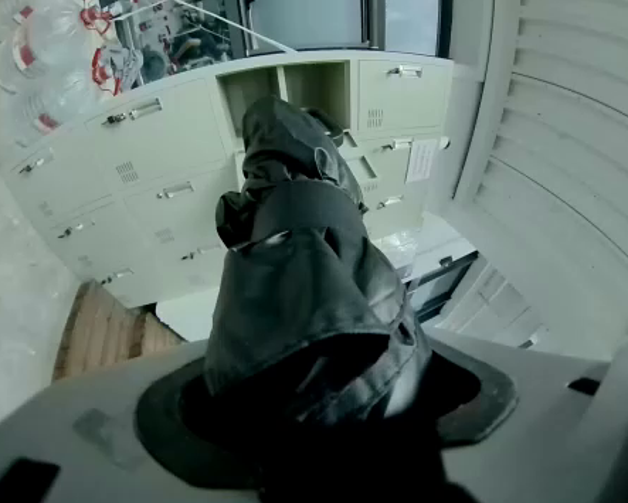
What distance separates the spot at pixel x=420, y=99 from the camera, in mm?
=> 674 mm.
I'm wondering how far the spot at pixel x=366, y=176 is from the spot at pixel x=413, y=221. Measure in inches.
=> 28.8 in.
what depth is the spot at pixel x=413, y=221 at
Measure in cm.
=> 120.7 cm.
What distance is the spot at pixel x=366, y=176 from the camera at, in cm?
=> 62.4 cm.
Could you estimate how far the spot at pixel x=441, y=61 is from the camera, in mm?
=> 565 mm.
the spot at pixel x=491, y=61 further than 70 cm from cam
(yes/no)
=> Yes.
